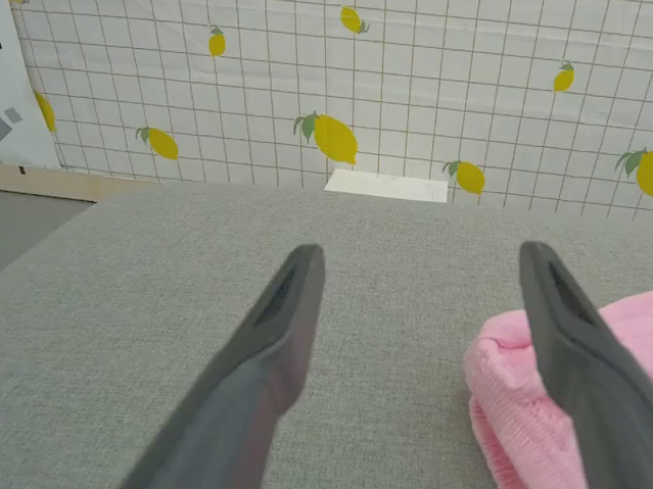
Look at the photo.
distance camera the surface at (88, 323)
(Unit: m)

around 0.314 m

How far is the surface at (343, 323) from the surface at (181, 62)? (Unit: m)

around 0.791 m

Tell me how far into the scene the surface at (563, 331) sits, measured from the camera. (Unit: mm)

around 97 mm

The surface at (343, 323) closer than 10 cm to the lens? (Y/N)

N

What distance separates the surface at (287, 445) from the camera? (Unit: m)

around 0.232 m

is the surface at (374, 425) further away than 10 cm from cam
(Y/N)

Y

